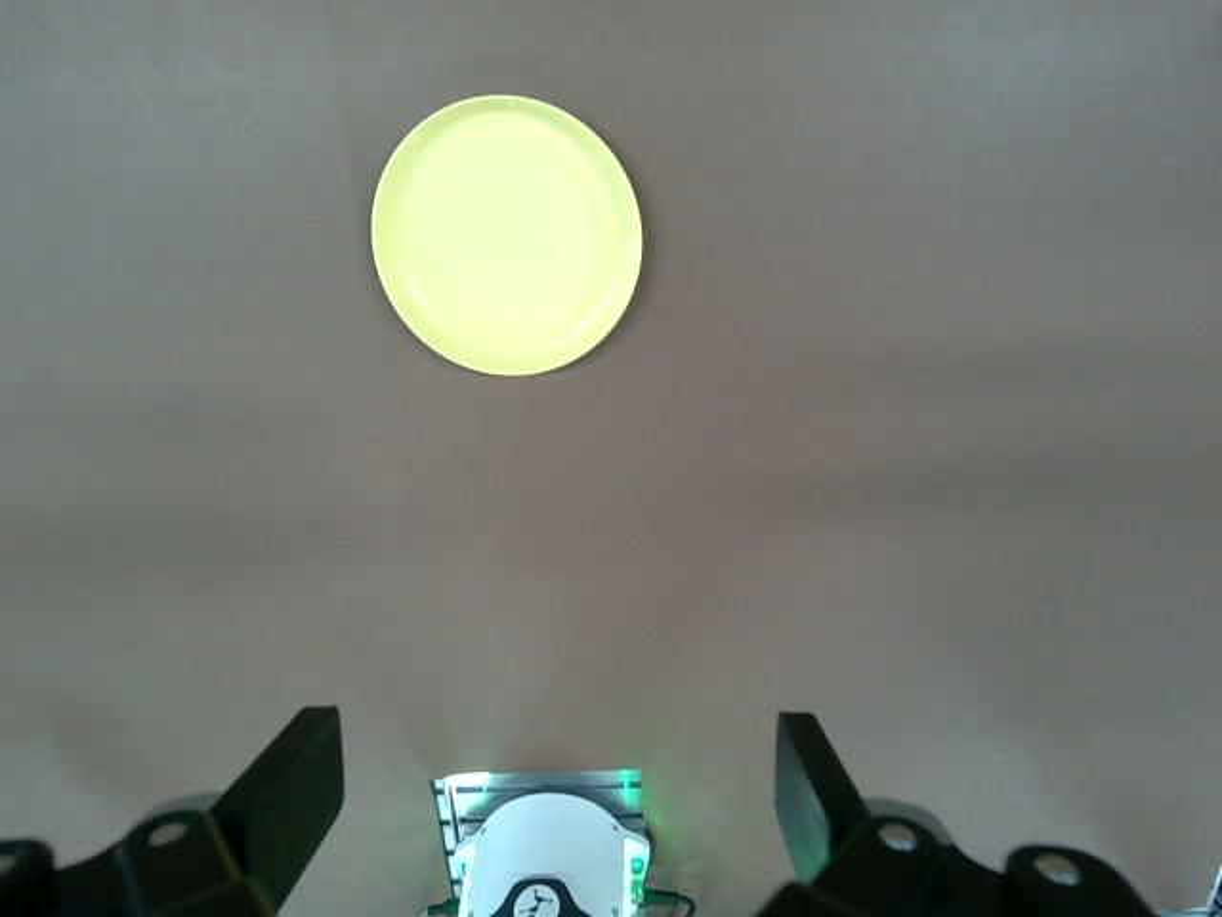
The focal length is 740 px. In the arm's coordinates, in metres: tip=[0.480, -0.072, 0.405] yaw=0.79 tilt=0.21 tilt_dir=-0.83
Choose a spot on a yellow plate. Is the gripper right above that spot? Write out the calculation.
Yellow plate: at (506, 214)
Going straight down, the gripper lands at: (601, 363)
Offset right in the image ~ -0.065 m
Offset up in the image ~ 0.106 m
Image right, in the arm's axes = (cos(yaw), sin(yaw)) = (cos(0.79), sin(0.79)) = (0.704, 0.710)
Image up, in the arm's axes = (-sin(yaw), cos(yaw)) = (-0.710, 0.704)
Move = offset right * image right + offset up * image up = -0.065 * (0.704, 0.710) + 0.106 * (-0.710, 0.704) = (-0.121, 0.028) m
New position = tip + move = (0.480, -0.072) + (-0.121, 0.028) = (0.359, -0.044) m
Distance to move = sqrt((-0.121)**2 + 0.028**2) = 0.124 m
Lined up (within 0.02 m)? 0.124 >= 0.02, so no
